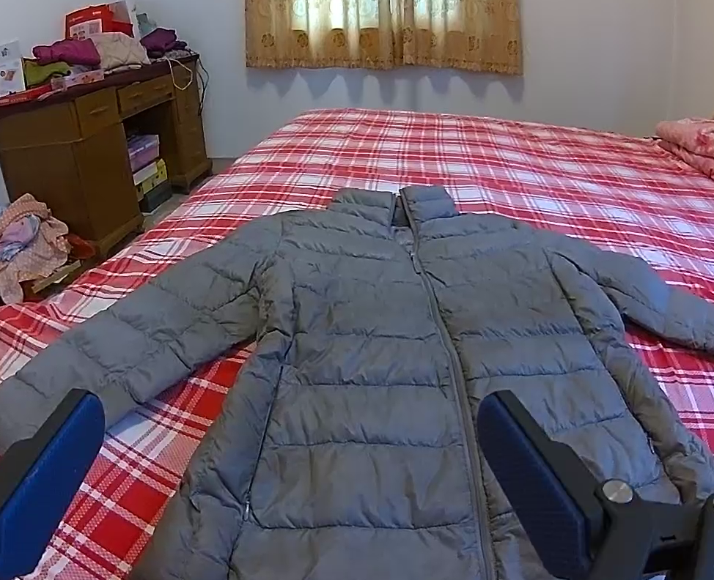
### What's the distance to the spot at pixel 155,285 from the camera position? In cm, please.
The depth is 53 cm.

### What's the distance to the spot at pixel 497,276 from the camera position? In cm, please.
The depth is 57 cm.

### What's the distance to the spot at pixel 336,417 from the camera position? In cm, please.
The depth is 38 cm.

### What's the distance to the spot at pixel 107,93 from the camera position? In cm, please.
The depth is 158 cm.

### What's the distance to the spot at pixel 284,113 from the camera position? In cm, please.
The depth is 248 cm.

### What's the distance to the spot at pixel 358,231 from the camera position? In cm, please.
The depth is 66 cm.

